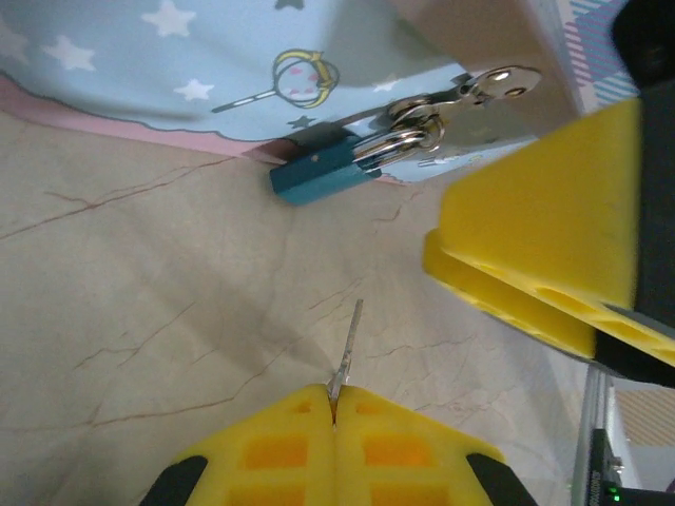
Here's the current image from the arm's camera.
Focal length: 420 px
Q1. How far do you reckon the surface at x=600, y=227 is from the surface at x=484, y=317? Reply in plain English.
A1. approx 182 millimeters

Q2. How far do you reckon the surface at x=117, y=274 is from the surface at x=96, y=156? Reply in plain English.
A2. approx 24 millimeters

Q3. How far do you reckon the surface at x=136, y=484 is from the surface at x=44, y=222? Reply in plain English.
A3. approx 50 millimeters

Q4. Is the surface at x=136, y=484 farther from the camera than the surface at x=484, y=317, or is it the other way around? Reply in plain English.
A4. The surface at x=484, y=317, by depth.

